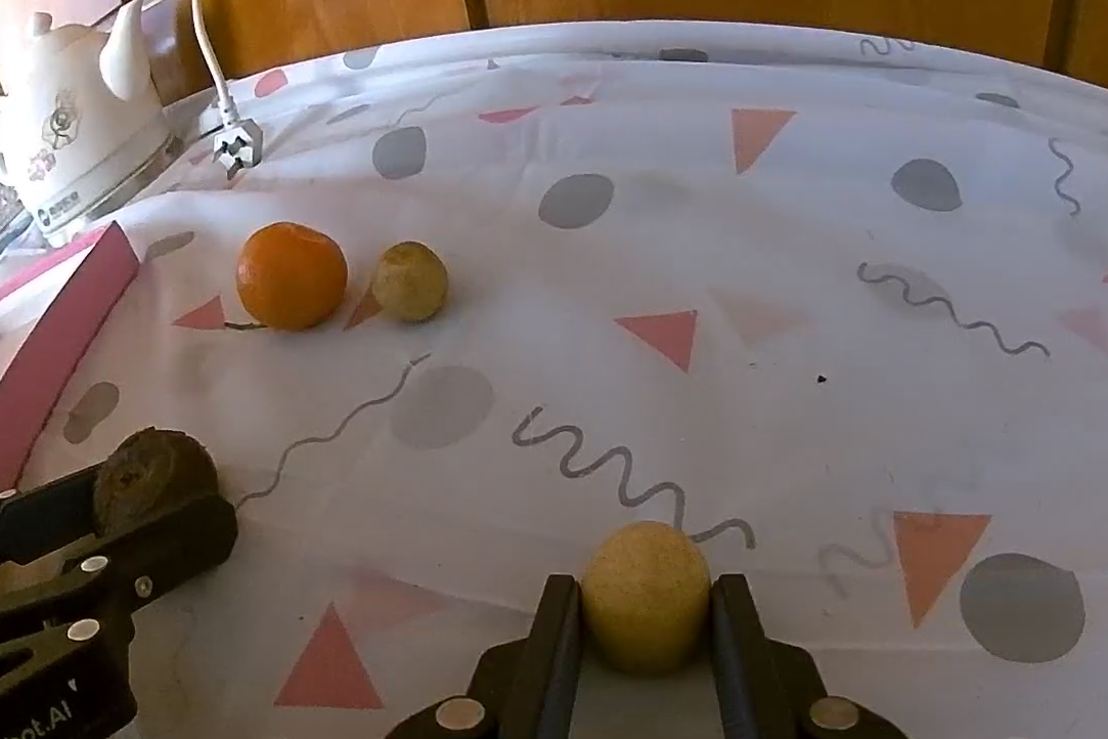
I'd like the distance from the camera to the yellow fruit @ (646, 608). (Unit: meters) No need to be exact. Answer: 0.11 meters
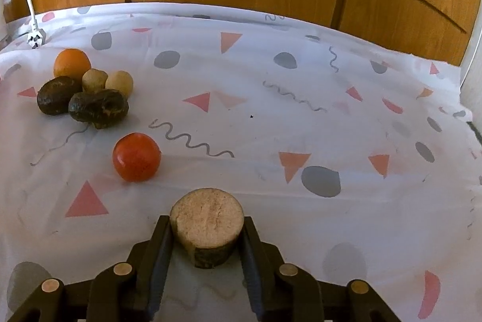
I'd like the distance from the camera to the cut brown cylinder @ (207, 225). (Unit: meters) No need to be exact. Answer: 0.10 meters
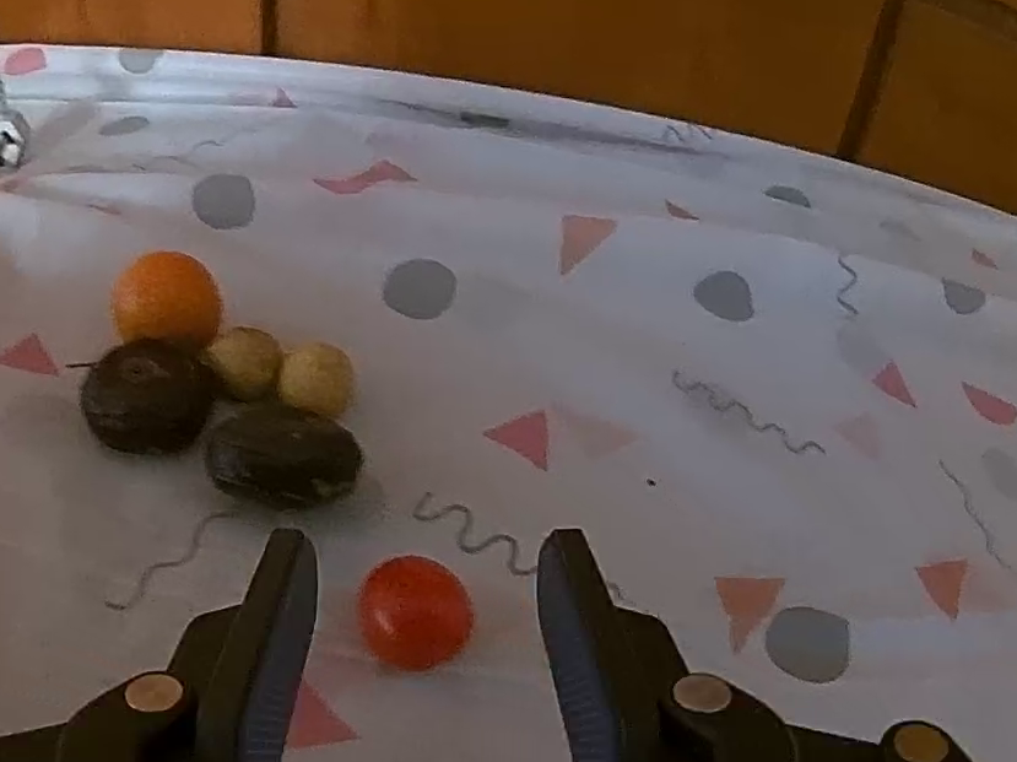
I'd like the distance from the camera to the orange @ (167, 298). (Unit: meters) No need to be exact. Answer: 0.25 meters
